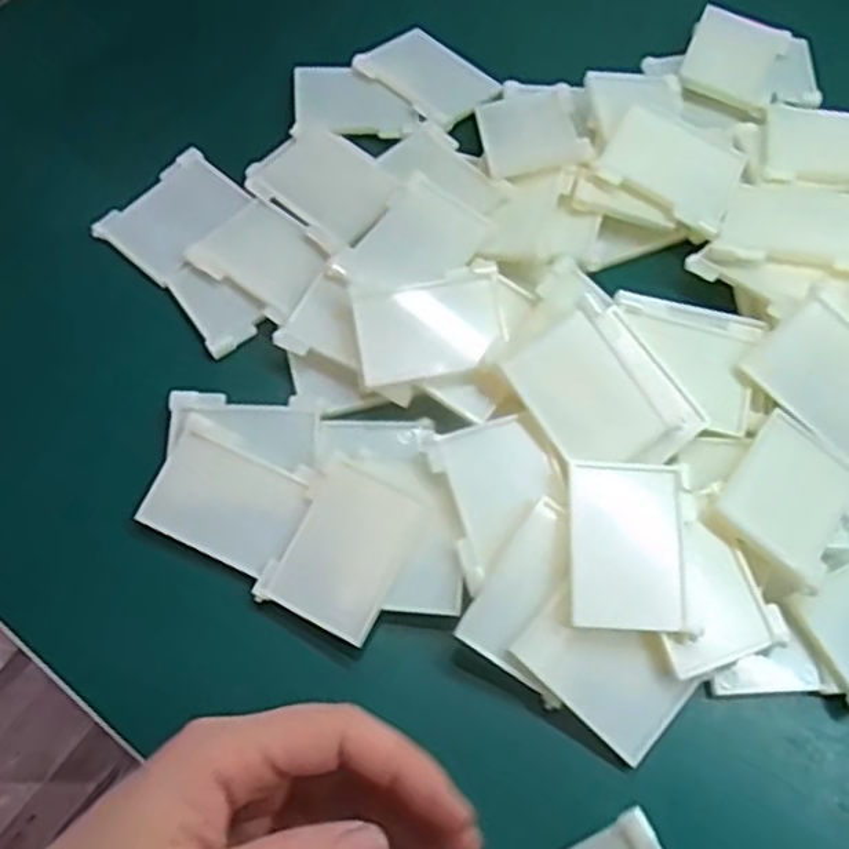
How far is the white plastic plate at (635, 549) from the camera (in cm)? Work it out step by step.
Opposite edges: (627, 463), (627, 630)
Real size ≈ 6.4 cm
Size in pixels = 630 − 463 = 167 px
Focal length ≈ 840 px
Distance = focal length × real size ÷ size in pixels = 840 × 6.4 ÷ 167 = 32.2 cm
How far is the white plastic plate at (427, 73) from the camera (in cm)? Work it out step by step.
Opposite edges: (351, 64), (501, 87)
Real size ≈ 8.2 cm
Size in pixels = √((501 − 351)² + (87 − 64)²) = 152 px
Distance = focal length × real size ÷ size in pixels = 840 × 8.2 ÷ 152 = 45.3 cm
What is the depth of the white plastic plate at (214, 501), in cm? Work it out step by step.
Opposite edges: (278, 407), (205, 555)
Real size ≈ 6.8 cm
Size in pixels = √((278 − 205)² + (555 − 407)²) = 165 px
Distance = focal length × real size ÷ size in pixels = 840 × 6.8 ÷ 165 = 34.6 cm
